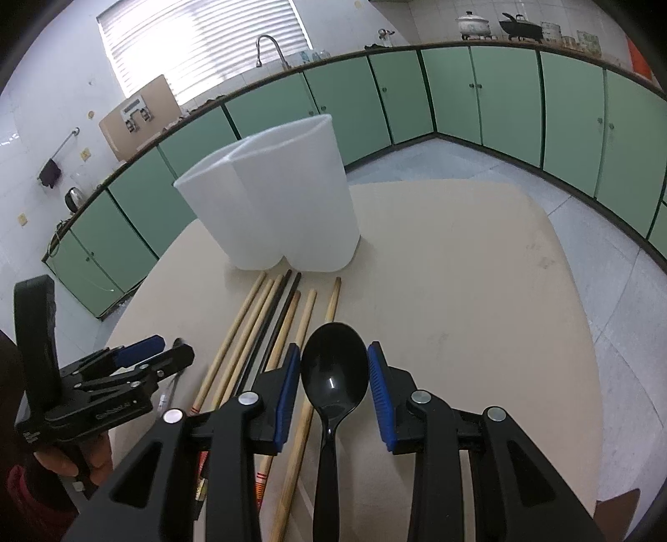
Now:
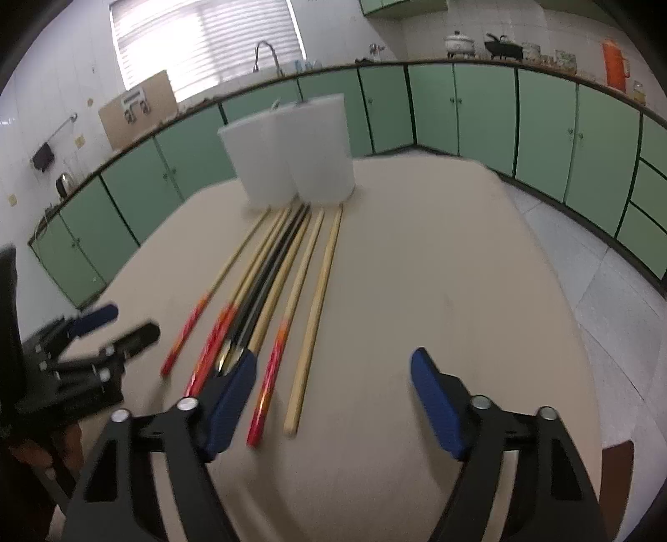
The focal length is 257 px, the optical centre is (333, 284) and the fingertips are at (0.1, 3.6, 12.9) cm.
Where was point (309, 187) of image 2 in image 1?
[296, 253]
